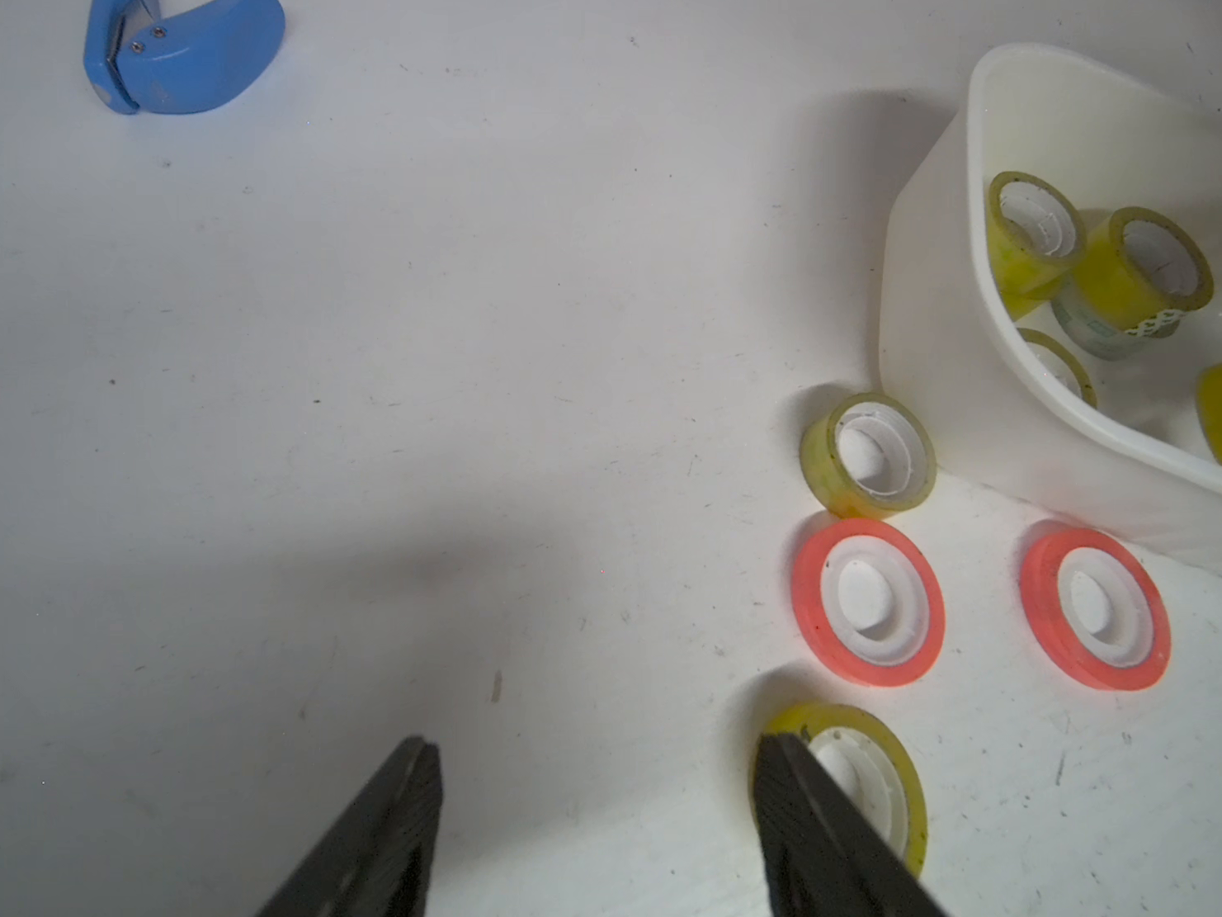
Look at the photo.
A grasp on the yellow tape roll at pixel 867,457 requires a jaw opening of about 46 millimetres.
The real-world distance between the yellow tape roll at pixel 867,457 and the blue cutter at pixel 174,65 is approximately 280 millimetres.
